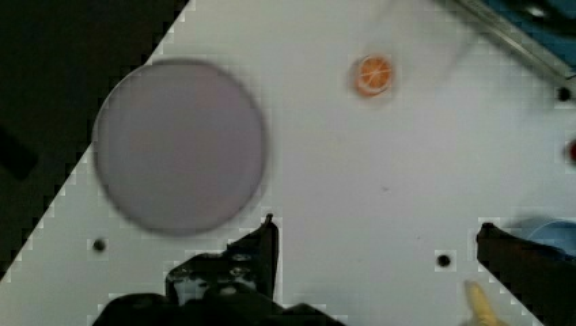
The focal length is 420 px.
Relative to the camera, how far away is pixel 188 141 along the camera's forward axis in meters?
0.528

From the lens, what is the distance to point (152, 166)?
0.525 metres

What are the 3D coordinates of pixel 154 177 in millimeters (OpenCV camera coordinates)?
(-176, 23, 526)

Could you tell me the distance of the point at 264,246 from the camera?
13.3cm

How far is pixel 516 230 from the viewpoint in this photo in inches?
22.48

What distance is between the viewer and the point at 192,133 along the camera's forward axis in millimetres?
528

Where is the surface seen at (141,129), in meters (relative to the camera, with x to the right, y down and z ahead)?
(-0.189, -0.036, 0.520)

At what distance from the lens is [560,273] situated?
0.392 ft

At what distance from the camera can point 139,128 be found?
51.9 centimetres

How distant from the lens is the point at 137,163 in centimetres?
52.3

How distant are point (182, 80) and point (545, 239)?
0.512m

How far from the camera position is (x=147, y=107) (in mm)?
519

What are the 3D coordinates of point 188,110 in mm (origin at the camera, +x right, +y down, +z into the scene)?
(-133, -60, 526)

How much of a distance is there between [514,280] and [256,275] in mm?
94
